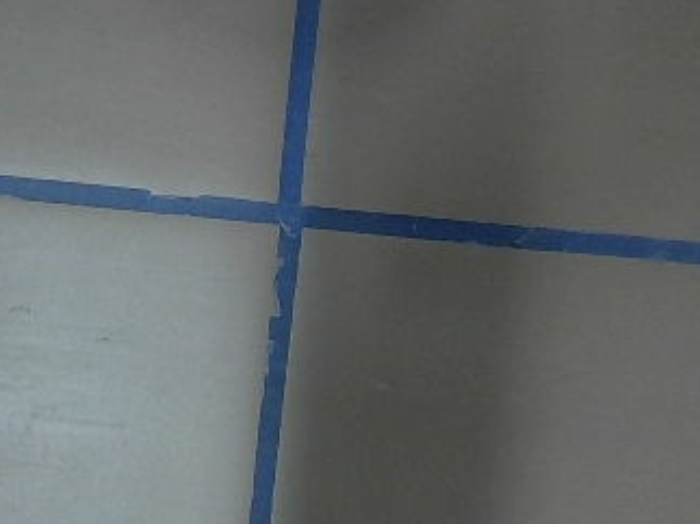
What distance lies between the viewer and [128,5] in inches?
17.06

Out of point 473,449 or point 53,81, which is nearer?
point 53,81

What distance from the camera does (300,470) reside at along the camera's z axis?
1.521ft

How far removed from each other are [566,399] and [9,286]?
10.17 inches

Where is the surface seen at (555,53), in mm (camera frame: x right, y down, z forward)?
(87, -90, 449)

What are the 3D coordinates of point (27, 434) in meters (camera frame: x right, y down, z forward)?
(-0.150, 0.080, 0.452)

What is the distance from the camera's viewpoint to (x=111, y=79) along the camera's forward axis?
1.431 feet

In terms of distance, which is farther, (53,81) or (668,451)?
(668,451)

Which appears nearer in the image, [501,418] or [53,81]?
[53,81]

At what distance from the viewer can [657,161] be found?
1.500 feet

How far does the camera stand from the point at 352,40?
0.442m

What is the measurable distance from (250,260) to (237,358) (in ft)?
0.149

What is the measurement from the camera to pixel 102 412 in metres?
0.453

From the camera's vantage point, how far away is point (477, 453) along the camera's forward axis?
468 millimetres

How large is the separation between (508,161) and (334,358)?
0.116m

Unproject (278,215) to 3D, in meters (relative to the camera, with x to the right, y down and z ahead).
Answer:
(-0.032, -0.021, 0.449)

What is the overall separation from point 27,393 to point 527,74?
10.44 inches

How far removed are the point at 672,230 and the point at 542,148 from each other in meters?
0.068

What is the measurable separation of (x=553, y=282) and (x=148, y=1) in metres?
0.217

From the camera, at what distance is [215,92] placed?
1.445 ft

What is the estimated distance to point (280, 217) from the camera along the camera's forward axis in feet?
1.474
